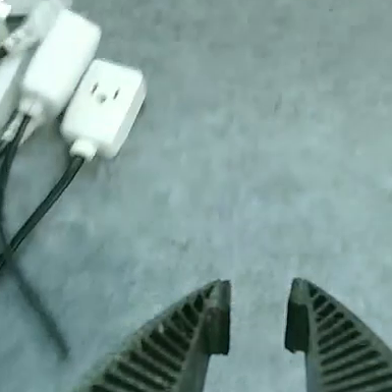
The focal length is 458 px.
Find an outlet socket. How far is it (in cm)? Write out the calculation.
Pixel: (106, 106)
Edges: (88, 142), (122, 65)
Span in pixels = √((122 - 88)² + (142 - 65)²) = 84 px
Real span ≈ 4.4 cm
Depth = focal length × real span / span in pixels = 458 × 4.4 / 84 = 24.0 cm
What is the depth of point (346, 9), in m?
0.309
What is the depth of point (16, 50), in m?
0.212
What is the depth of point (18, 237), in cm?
21.1
